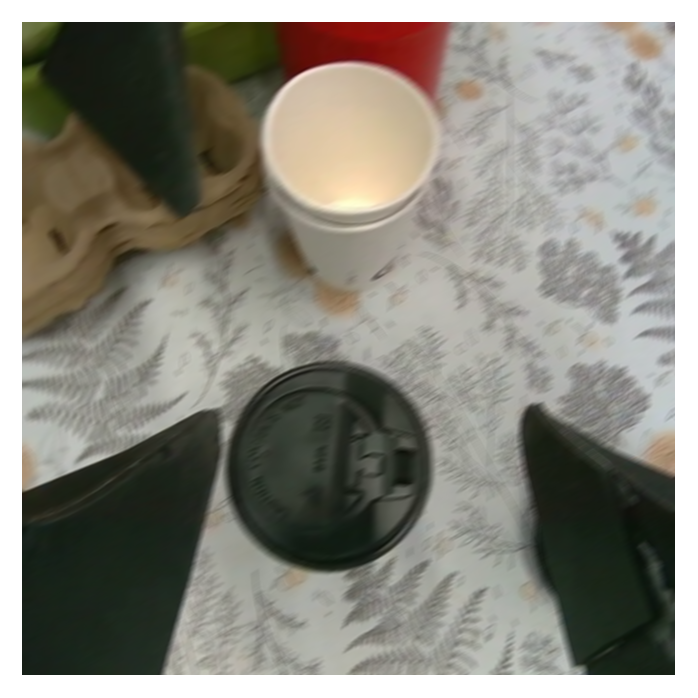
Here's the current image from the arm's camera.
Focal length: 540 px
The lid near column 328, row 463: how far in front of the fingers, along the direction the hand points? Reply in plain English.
2.7 centimetres or so.
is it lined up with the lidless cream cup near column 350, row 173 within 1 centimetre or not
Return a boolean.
false
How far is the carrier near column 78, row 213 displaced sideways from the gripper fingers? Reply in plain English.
Just about 17.1 centimetres to the left.
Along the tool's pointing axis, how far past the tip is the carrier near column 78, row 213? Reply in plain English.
17.6 centimetres more.
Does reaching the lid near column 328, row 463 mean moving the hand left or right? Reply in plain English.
Hmm, left.
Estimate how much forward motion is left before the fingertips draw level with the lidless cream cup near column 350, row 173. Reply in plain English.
Still 16.1 centimetres.
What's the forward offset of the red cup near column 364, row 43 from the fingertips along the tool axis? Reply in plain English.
Approx. 21.3 centimetres.
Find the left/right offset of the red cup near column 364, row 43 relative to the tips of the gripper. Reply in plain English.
0.6 centimetres to the left or so.
